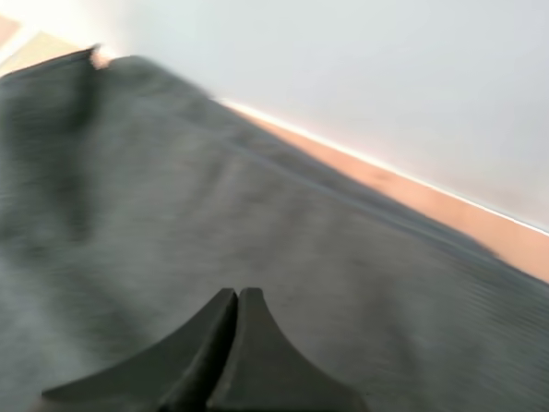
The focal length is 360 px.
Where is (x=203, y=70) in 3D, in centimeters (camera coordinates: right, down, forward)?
(-4.1, -7.8, 20.5)

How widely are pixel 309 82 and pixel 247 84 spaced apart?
3.7cm

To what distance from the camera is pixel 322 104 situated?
18.5 centimetres

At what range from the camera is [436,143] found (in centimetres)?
17.1

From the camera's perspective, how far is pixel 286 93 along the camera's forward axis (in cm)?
19.1

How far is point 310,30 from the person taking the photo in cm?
16.1

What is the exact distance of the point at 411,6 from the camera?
0.136 m

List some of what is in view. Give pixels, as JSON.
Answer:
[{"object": "towel", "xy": [167, 230]}]

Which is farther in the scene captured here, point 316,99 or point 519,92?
point 316,99

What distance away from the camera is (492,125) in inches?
6.01

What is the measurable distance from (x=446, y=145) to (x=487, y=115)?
0.075ft

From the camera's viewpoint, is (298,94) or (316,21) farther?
(298,94)

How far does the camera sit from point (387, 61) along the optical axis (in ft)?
0.508

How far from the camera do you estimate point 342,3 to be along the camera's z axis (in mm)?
147

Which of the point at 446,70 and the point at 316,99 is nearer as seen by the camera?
the point at 446,70

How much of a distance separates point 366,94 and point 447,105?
1.43 inches

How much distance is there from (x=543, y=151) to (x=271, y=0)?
137 millimetres

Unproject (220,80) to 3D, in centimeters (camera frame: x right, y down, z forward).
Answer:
(-3.1, -7.2, 20.5)
